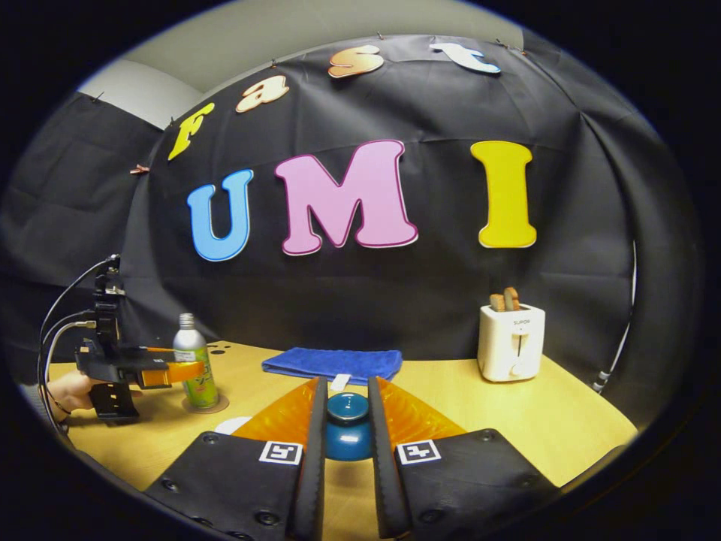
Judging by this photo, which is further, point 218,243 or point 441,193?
point 218,243

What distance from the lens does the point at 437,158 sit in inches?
22.12

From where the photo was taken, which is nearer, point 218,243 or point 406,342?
point 406,342

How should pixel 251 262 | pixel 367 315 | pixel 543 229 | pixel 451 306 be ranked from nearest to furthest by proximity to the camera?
pixel 543 229 < pixel 451 306 < pixel 367 315 < pixel 251 262

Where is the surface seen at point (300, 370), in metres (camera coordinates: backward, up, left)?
(-0.586, -0.305, 0.158)

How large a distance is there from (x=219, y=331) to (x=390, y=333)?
0.714m

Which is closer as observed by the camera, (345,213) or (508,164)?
(508,164)

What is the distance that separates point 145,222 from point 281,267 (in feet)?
3.444

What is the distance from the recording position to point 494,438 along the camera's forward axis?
0.056m

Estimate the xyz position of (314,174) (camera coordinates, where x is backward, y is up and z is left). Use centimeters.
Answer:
(-69.2, 33.9, 14.0)

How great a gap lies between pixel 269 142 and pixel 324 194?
0.395 m

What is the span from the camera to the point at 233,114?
0.864 metres

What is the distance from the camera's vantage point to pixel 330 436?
0.088 metres

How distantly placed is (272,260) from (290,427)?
2.423 ft

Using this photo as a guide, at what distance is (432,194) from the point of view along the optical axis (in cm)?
58.2

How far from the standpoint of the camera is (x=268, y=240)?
0.761 m

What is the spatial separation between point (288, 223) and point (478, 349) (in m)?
0.709

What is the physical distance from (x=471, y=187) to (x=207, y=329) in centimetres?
115.4

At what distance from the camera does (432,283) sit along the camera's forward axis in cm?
62.2

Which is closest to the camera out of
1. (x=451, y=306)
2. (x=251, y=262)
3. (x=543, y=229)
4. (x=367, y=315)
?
(x=543, y=229)

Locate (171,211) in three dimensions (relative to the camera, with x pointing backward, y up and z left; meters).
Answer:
(-0.933, 0.357, 0.963)

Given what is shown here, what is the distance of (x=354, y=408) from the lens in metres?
0.103

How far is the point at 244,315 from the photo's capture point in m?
0.823
